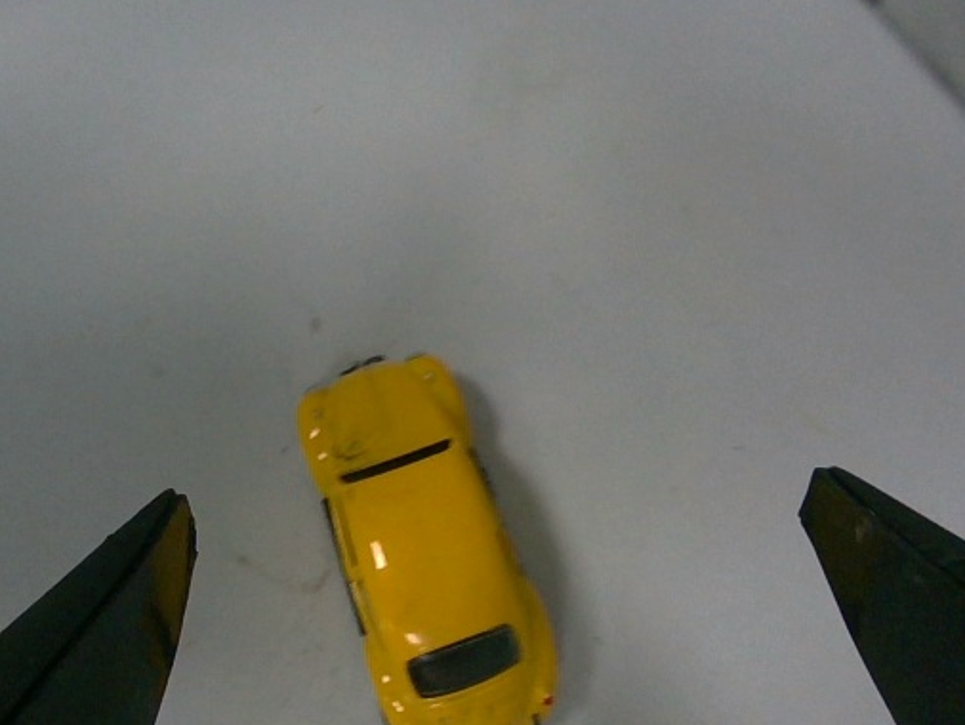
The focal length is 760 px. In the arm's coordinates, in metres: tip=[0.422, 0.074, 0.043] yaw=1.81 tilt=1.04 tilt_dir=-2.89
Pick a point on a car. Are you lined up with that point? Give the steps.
Car: at (449, 611)
Where the gripper would land, going straight down: (441, 606)
Gap right in the picture ≈ 0.002 m
Gap up in the picture ≈ 0.000 m
Picture right, in the arm's axes = (cos(yaw), sin(yaw)) = (cos(1.81), sin(1.81)) = (-0.237, 0.972)
Picture up, in the arm's axes = (-sin(yaw), cos(yaw)) = (-0.972, -0.237)
Move = gap right × picture right + gap up × picture up = 0.002 × (-0.237, 0.972) + 0.000 × (-0.972, -0.237) = (0.000, 0.002) m
New position = tip + move = (0.422, 0.074) + (0.000, 0.002) = (0.422, 0.076) m
Length of the move = √(0.000² + 0.002²) = 0.002 m
Lined up (within 0.02 m)? 0.002 < 0.02, so yes
